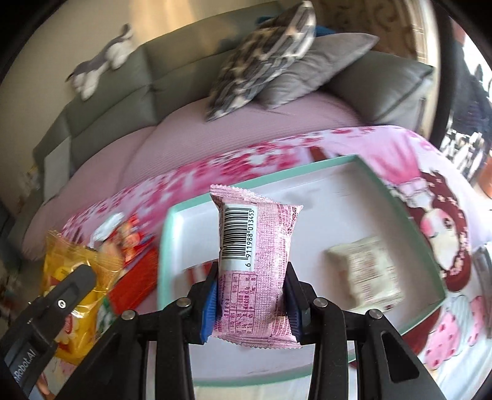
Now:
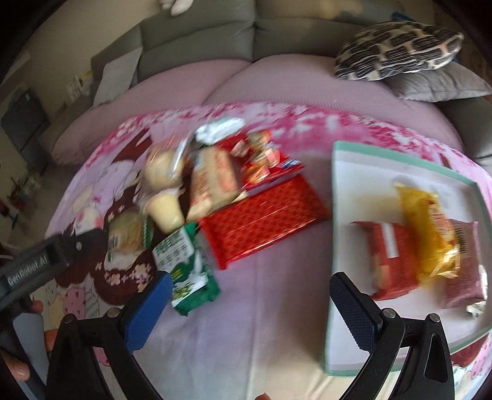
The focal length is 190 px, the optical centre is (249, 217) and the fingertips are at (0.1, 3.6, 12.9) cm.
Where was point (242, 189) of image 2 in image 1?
[123, 268]
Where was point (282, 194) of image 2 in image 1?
[142, 265]
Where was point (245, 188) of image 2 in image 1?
[124, 266]
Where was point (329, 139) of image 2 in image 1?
[183, 199]
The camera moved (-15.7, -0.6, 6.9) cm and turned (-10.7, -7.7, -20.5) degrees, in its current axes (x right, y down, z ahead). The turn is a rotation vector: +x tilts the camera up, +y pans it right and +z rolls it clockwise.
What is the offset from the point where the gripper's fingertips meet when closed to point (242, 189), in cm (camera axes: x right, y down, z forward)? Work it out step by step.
Same point in image 1: (123, 268)
Lens distortion: too large to triangulate
Estimated depth ≈ 19.2 cm
Right of the camera = (x − centre x) × depth / focal length = (242 − 249) × 19.2 / 190 = -0.7 cm
Down from the camera = (y − centre y) × depth / focal length = (189 − 217) × 19.2 / 190 = -2.8 cm
Offset = (right, down, depth) − fingertips = (-0.7, -2.8, 19.2) − (0.1, 3.6, 12.9) = (-0.8, -6.4, 6.3) cm
Between the fingers? no
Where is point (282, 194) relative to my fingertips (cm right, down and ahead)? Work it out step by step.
Same point in image 1: (142, 265)
Lens distortion: too large to triangulate
Estimated depth ≈ 18.7 cm
Right of the camera = (x − centre x) × depth / focal length = (282 − 249) × 18.7 / 190 = 3.2 cm
Down from the camera = (y − centre y) × depth / focal length = (194 − 217) × 18.7 / 190 = -2.3 cm
Offset = (right, down, depth) − fingertips = (3.2, -2.3, 18.7) − (0.1, 3.6, 12.9) = (3.1, -5.9, 5.8) cm
Between the fingers? no
